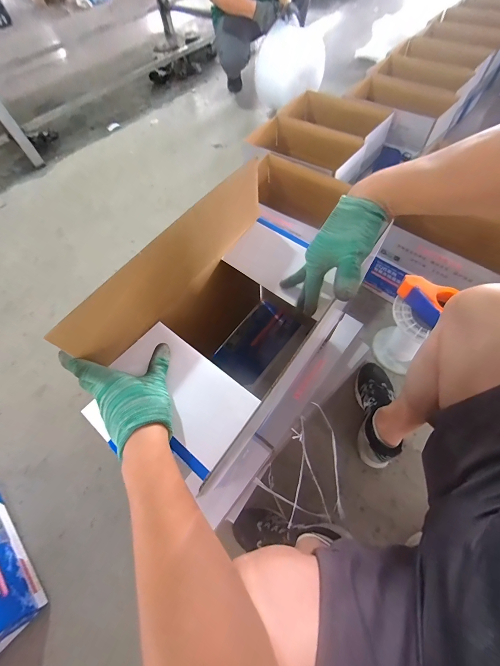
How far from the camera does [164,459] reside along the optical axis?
29.8 cm

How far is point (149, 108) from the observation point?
1.789 metres

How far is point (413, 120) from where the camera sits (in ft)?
3.300

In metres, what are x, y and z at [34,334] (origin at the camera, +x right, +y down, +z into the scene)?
(-0.820, 0.005, 1.049)

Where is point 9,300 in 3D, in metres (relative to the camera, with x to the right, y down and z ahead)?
(-0.940, -0.126, 1.078)

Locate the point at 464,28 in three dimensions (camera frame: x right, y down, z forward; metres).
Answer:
(0.994, -1.414, 1.280)

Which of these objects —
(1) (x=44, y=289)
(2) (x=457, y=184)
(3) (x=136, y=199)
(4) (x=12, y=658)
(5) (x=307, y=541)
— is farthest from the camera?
(3) (x=136, y=199)

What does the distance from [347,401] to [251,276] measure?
603 millimetres

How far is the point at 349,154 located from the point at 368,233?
0.949 m

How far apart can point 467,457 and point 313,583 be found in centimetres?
30.1

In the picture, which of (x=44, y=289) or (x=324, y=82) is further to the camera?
(x=324, y=82)

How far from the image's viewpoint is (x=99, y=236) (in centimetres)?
119.1

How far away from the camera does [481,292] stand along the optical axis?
0.434 metres

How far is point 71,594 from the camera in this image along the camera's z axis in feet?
2.265

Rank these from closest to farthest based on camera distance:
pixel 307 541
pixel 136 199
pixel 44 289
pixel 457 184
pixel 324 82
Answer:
pixel 457 184 < pixel 307 541 < pixel 44 289 < pixel 136 199 < pixel 324 82

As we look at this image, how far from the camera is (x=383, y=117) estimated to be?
108.9cm

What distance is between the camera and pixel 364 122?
3.753 feet

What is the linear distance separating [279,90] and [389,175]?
1.713 metres

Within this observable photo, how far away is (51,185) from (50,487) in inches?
56.70

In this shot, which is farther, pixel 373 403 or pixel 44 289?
pixel 44 289

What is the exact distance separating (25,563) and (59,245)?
110.2 cm

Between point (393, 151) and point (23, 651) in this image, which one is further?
point (393, 151)

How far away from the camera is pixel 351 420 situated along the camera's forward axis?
0.851 metres
